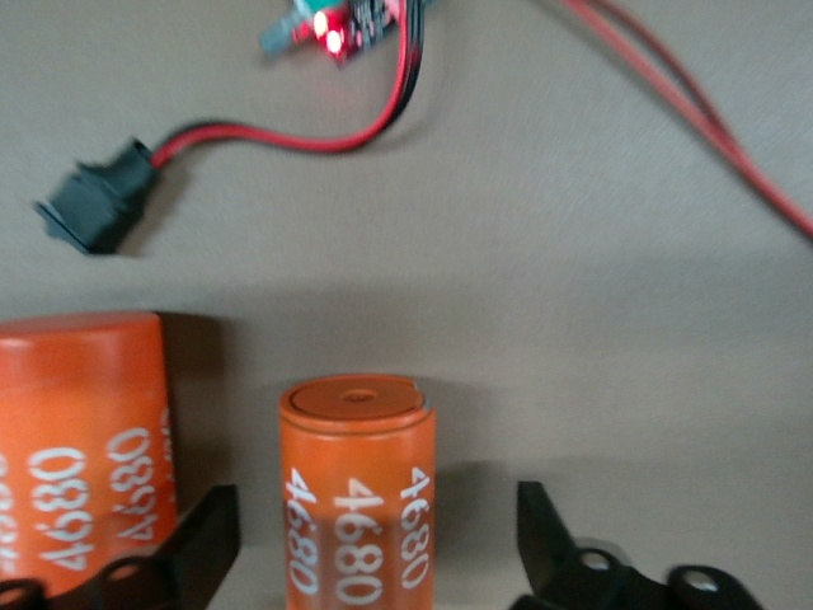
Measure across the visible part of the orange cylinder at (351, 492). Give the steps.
True size ≈ 4.1 cm
Edges: (283, 492), (433, 492)
Apparent size = 433 − 283 = 150 px
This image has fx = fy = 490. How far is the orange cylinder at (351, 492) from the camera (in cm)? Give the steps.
Distance = focal length × true size / apparent size = 490 × 4.1 / 150 = 13.4 cm
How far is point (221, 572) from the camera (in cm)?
13.9
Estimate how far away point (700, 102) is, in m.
0.147
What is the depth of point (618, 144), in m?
0.149
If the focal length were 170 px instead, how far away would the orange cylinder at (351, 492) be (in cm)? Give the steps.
Distance = focal length × true size / apparent size = 170 × 4.1 / 150 = 4.6 cm
